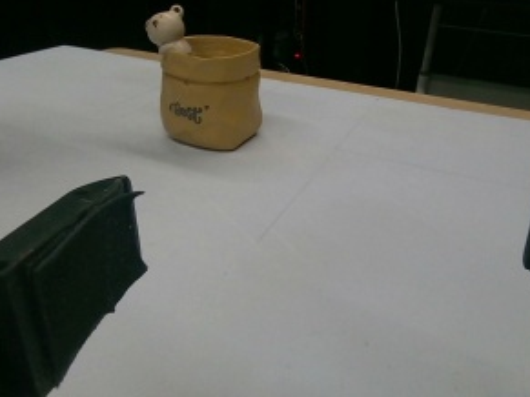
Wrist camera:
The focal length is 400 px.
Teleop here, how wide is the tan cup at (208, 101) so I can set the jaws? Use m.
0.077
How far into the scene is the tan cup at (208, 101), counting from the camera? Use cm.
30.0
